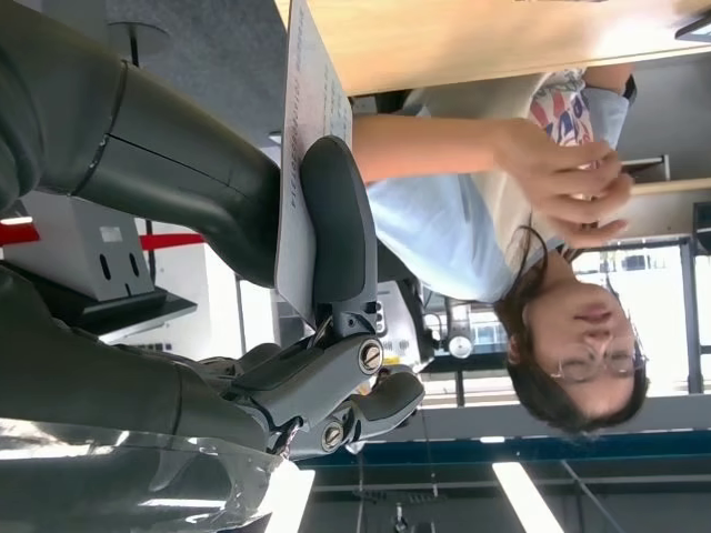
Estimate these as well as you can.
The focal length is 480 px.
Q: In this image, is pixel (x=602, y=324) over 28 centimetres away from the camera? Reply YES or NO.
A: YES.
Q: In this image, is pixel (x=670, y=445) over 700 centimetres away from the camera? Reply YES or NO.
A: NO.
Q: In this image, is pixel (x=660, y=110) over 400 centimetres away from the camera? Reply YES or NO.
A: NO.
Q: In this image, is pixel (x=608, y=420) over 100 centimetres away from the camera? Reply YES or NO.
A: NO.
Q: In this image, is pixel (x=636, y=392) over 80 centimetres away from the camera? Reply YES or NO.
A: NO.
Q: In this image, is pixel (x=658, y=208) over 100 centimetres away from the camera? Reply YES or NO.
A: YES.
